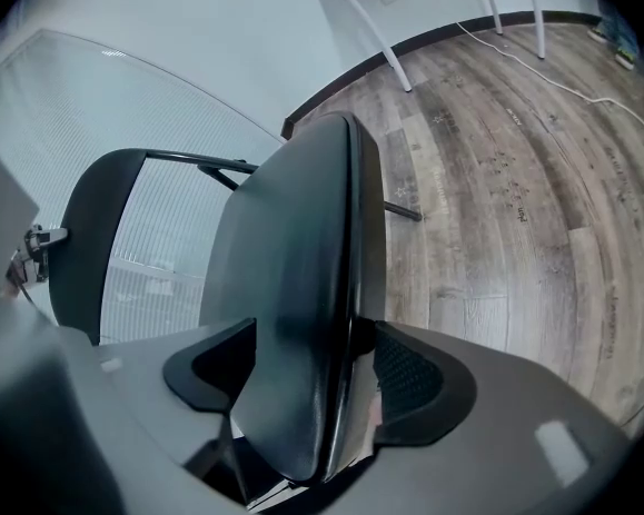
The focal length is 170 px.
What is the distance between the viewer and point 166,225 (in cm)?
55.7

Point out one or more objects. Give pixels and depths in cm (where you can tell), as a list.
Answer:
- backrest (89, 233)
- seat (295, 264): 11.8 cm

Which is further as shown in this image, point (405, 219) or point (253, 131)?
point (253, 131)

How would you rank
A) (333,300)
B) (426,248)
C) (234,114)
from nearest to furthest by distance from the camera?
(333,300)
(426,248)
(234,114)

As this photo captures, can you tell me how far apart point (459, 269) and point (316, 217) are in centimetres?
39.6

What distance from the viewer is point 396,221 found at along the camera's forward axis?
0.450 meters

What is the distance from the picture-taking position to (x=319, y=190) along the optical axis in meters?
0.117

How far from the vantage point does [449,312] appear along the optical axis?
0.328 metres

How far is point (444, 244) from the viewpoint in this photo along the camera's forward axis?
1.184 ft

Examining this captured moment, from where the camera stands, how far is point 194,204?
2.118 ft

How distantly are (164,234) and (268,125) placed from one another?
39.76 inches

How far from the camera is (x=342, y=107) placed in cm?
72.4

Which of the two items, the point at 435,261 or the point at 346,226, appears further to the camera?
the point at 435,261

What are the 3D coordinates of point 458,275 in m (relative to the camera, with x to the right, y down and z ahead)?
(0.320, 0.048, 0.330)

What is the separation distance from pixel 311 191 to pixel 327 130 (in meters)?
0.065

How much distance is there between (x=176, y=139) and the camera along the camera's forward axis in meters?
0.540

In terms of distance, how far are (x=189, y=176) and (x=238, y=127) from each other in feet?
1.579

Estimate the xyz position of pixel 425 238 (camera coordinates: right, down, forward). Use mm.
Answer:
(269, -45, 392)
